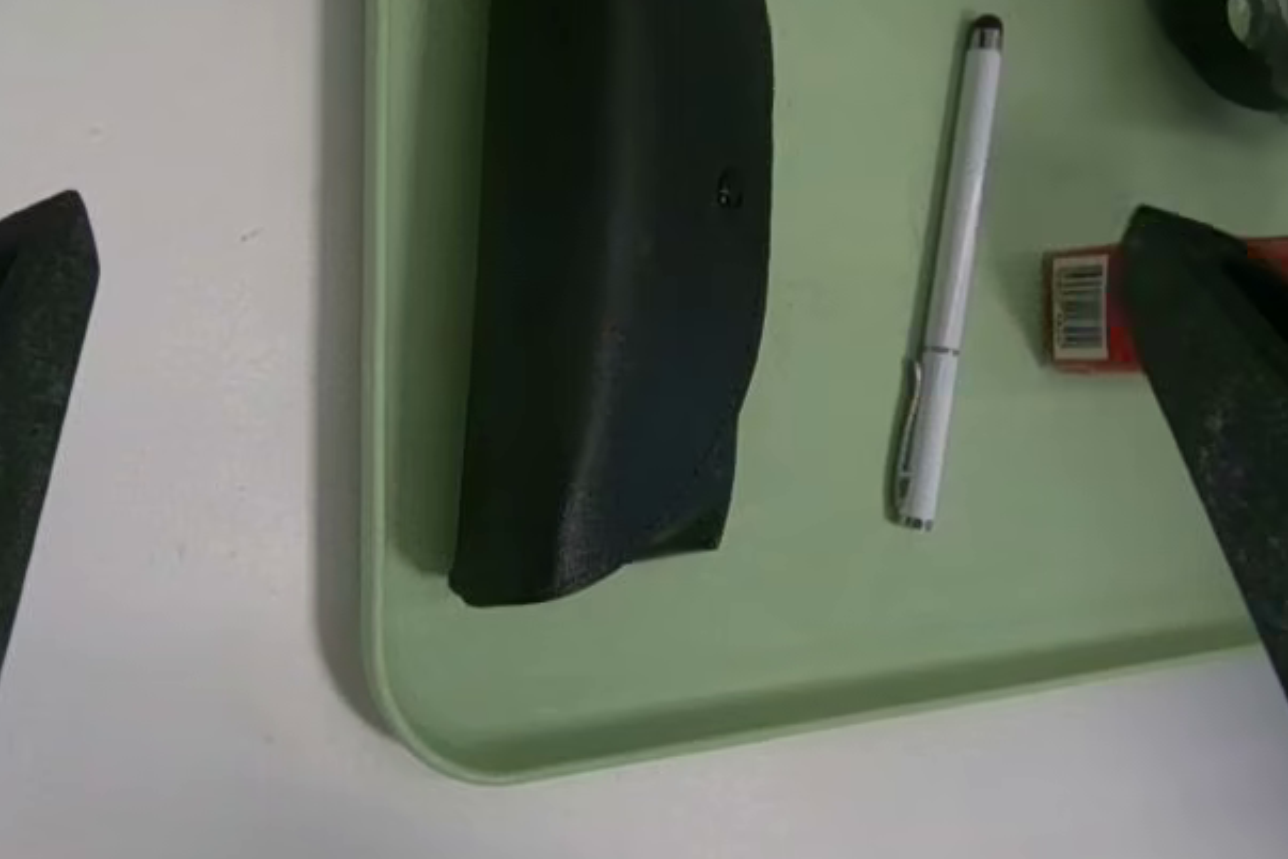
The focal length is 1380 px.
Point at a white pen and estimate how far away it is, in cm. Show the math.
Location: (955, 257)
Edges: (911, 527), (989, 16)
Apparent size = √((989 − 911)² + (527 − 16)²) = 517 px
Actual size ≈ 13.8 cm
Distance from the camera = focal length × actual size / apparent size = 1380 × 13.8 / 517 = 36.8 cm
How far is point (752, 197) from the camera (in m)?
0.306
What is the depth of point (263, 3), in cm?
28.9
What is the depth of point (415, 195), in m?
0.302
